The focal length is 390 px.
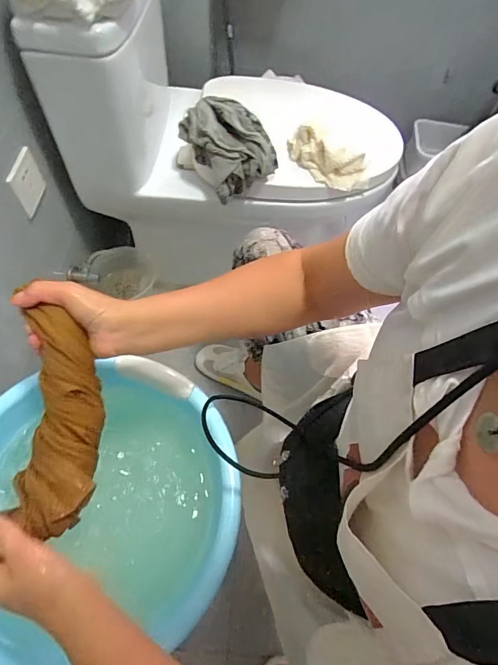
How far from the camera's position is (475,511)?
211 millimetres

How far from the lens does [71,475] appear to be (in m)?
0.376

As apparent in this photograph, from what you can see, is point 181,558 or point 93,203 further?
point 93,203

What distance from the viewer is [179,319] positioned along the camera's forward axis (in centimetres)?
40.5

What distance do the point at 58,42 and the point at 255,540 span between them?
810 millimetres

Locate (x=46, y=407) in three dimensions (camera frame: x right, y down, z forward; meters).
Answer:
(-0.201, 0.073, 0.389)

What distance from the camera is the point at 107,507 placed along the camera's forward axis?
517mm

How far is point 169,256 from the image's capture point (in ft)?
3.358

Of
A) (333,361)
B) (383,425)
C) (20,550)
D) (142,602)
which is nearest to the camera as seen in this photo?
(383,425)

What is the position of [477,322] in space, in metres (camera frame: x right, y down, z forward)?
(0.134, -0.007, 0.235)

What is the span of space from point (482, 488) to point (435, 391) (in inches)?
2.16

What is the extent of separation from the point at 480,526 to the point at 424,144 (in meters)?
1.397

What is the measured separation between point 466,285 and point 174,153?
76.2 centimetres

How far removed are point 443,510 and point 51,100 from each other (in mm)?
752

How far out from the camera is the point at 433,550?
0.770ft

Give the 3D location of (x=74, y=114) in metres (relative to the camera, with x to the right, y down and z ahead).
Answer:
(-0.300, -0.375, 0.641)

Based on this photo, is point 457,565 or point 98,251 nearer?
point 457,565

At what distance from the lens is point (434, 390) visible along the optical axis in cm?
24.5

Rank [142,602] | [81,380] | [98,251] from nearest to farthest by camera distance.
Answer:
[81,380], [142,602], [98,251]

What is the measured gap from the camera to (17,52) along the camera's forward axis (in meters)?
0.538

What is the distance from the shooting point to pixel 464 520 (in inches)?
8.29

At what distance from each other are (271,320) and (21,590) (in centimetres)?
31.7

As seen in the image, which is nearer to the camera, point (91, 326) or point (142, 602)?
point (91, 326)
